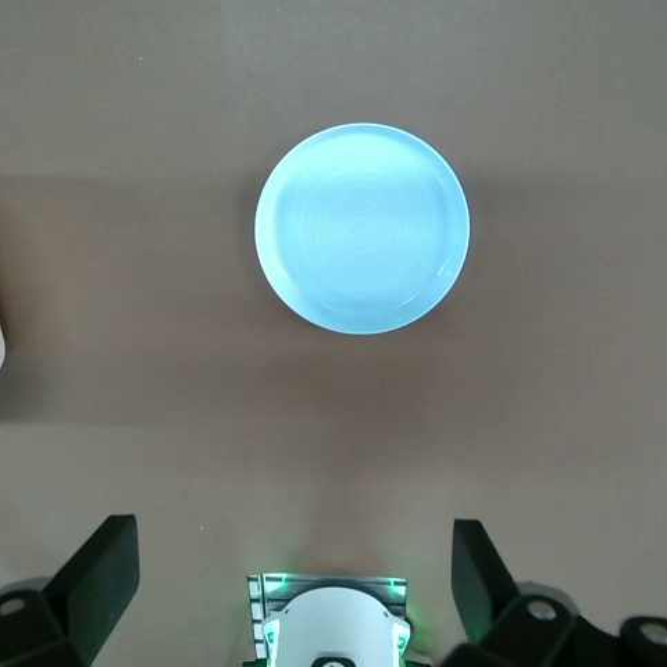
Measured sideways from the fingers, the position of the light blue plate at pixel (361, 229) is 3.7 centimeters right.
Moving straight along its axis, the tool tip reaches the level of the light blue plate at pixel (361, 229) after 32.8 centimeters.
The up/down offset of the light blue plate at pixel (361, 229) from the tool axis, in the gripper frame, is 11.6 centimeters up.
